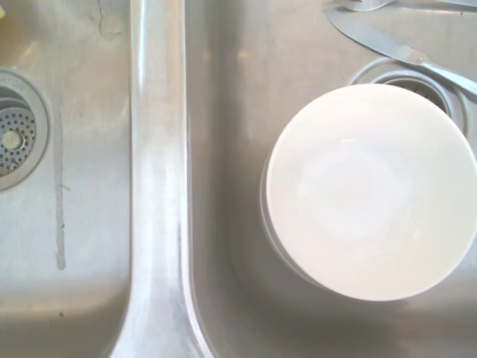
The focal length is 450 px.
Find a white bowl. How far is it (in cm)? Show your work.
Pixel: (371, 182)
Endpoints: (371, 84), (371, 300)
Apparent size = 300 − 84 = 216 px
Real size ≈ 15.6 cm
Distance from the camera = focal length × real size ÷ apparent size = 450 × 15.6 ÷ 216 = 32.5 cm
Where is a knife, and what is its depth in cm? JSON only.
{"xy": [358, 31], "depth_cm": 43.2}
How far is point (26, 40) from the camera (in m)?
0.433
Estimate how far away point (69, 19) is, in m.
0.434
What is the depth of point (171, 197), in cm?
22.6
